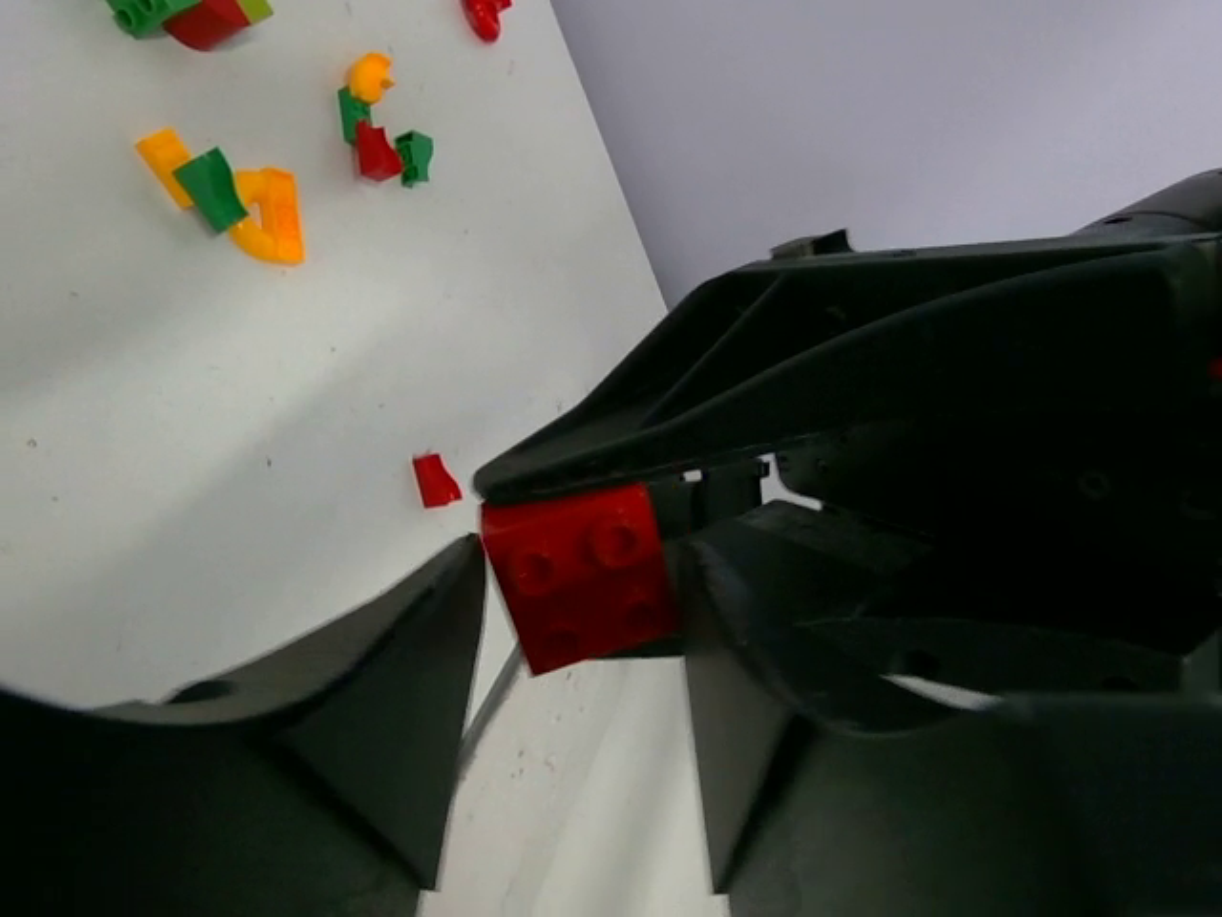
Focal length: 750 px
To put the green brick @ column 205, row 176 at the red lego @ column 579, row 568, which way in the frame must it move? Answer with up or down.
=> down
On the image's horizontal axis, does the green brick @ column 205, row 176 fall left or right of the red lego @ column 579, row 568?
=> left
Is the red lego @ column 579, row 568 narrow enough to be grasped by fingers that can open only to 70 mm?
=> yes
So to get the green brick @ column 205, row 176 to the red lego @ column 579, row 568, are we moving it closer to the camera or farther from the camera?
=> closer
